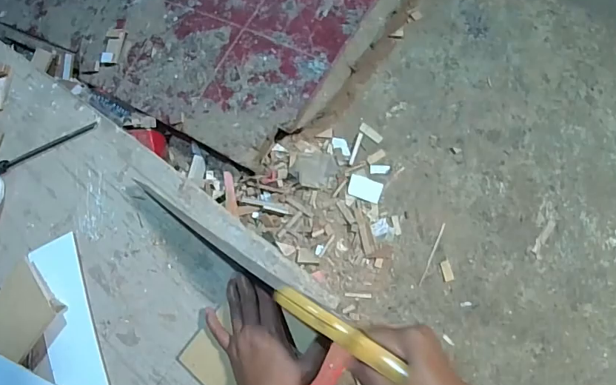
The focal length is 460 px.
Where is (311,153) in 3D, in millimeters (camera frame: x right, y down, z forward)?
(11, -109, 1273)

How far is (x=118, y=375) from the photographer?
1.769ft

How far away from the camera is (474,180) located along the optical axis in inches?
46.77

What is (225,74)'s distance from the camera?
1.288 meters

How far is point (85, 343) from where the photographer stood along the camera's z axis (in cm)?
55.2

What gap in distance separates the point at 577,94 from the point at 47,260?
4.474 feet

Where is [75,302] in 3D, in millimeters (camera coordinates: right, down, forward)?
(-329, 148, 572)

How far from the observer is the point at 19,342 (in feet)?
1.841

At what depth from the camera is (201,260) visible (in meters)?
0.550

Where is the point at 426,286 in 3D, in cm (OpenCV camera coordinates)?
(31.9, 24.0, 117.2)

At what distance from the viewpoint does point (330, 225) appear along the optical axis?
123.4 centimetres

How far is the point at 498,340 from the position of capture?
1088 mm

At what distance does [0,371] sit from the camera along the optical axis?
21.37 inches
